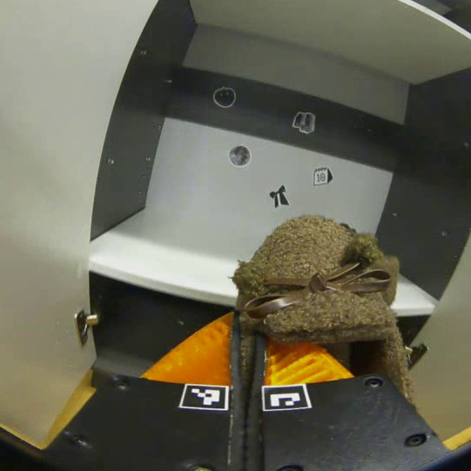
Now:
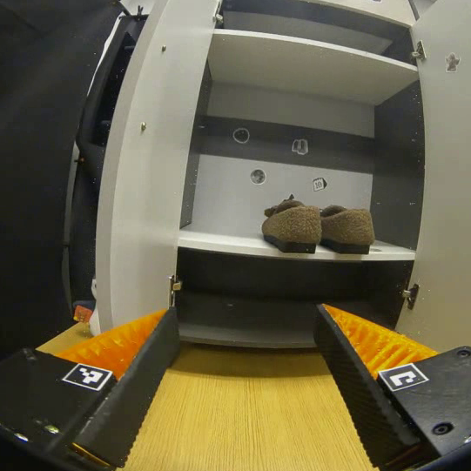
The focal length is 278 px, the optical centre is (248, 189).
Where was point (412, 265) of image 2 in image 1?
[426, 320]
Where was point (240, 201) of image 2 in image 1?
[213, 187]
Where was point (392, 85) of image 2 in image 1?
[446, 62]
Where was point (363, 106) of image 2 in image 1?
[397, 83]
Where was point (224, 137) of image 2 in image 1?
[200, 98]
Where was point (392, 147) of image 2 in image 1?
[427, 144]
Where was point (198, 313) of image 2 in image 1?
[135, 338]
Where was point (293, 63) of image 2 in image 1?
[315, 5]
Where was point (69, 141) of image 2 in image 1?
hidden
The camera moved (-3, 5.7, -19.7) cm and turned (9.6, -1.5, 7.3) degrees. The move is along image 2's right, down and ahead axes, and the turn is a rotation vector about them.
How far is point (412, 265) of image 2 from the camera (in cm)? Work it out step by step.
Match in image 1: (426, 320)
Lens distortion: too large to triangulate
Depth ≈ 45.1 cm
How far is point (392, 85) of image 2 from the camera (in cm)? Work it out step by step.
Match in image 1: (446, 62)
Lens distortion: too large to triangulate
Depth ≈ 57.5 cm
